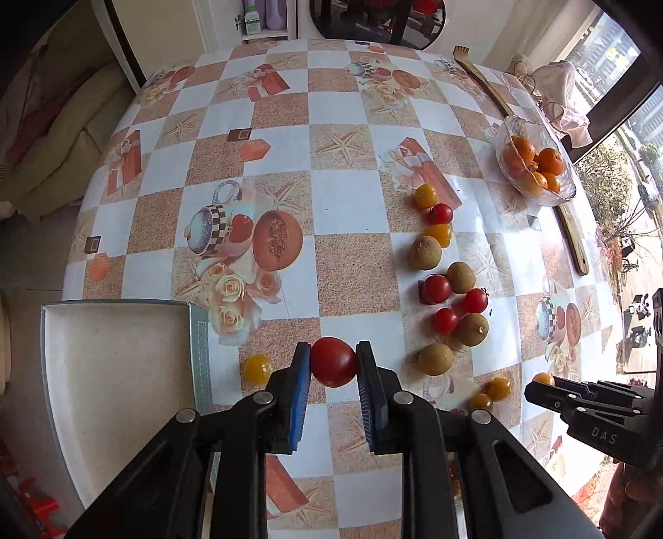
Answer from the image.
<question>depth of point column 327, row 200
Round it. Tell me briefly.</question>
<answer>Point column 327, row 200 is at a depth of 0.21 m.</answer>
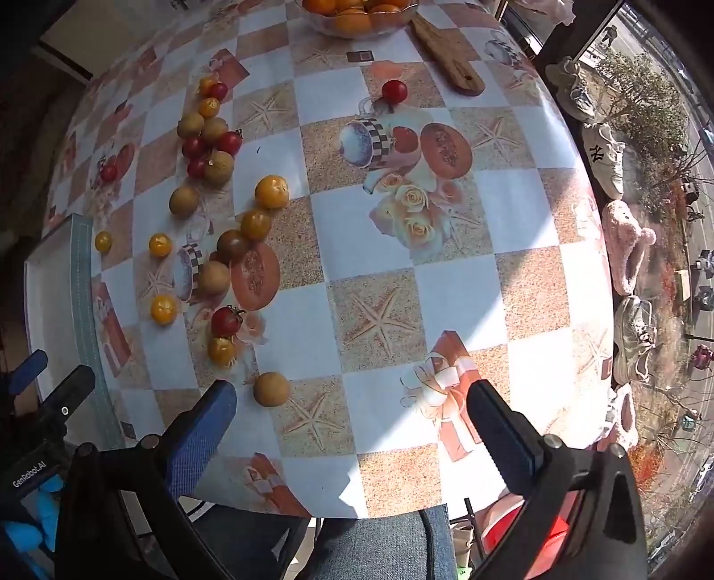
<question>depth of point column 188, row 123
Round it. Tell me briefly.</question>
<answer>Point column 188, row 123 is at a depth of 0.18 m.</answer>
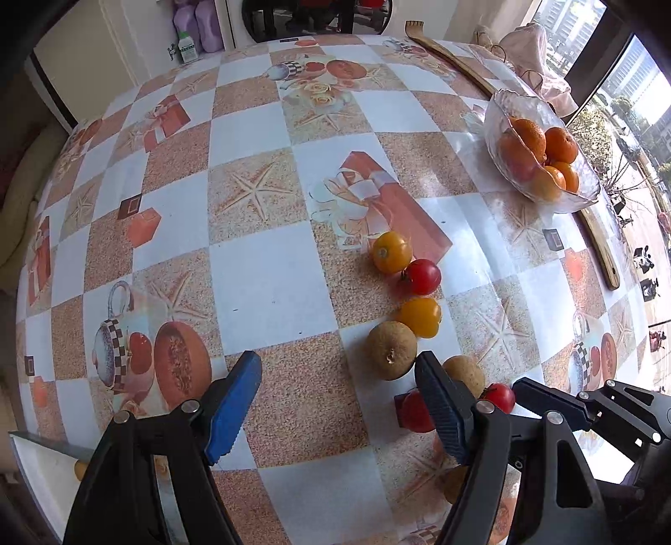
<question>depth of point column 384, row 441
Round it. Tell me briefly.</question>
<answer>Point column 384, row 441 is at a depth of 0.12 m.</answer>
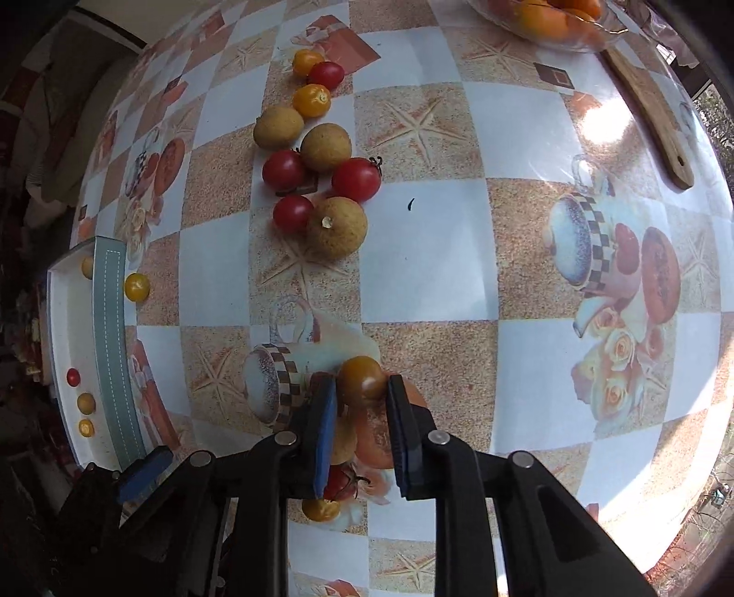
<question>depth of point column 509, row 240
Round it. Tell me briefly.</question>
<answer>Point column 509, row 240 is at a depth of 0.11 m.</answer>
